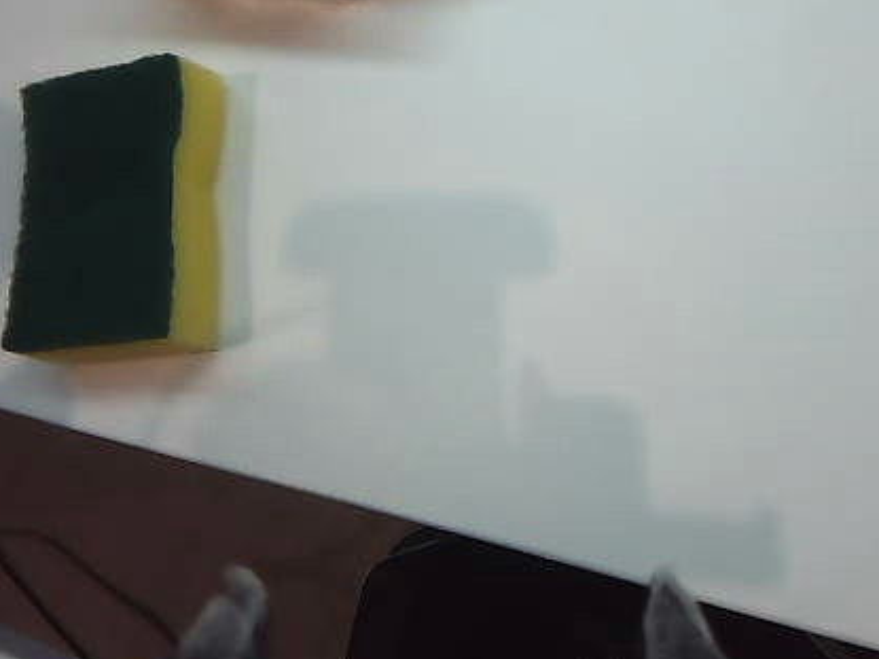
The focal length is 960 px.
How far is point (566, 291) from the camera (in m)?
0.305
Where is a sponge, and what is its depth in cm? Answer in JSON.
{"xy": [119, 238], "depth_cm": 33.6}
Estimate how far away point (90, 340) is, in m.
0.329
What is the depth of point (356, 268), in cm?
33.4
